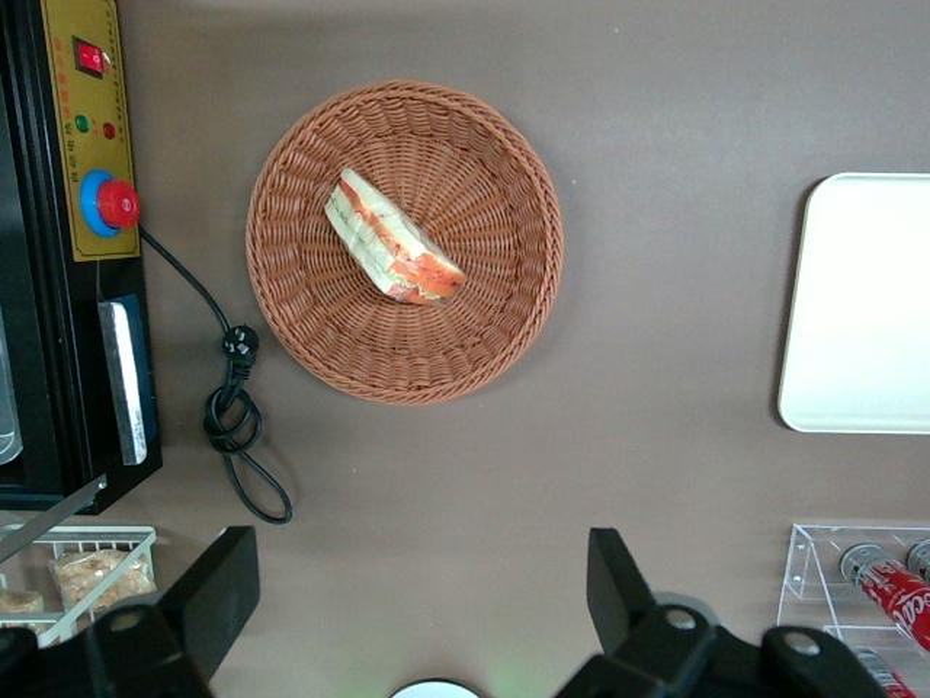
Where along the depth axis is the basket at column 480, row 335, counting from the camera?
[A] 171.9cm
[B] 99.3cm
[C] 57.4cm
[D] 297.5cm
[C]
Gripper aimed at the basket, within 4.5cm?
[A] Yes
[B] No
[A]
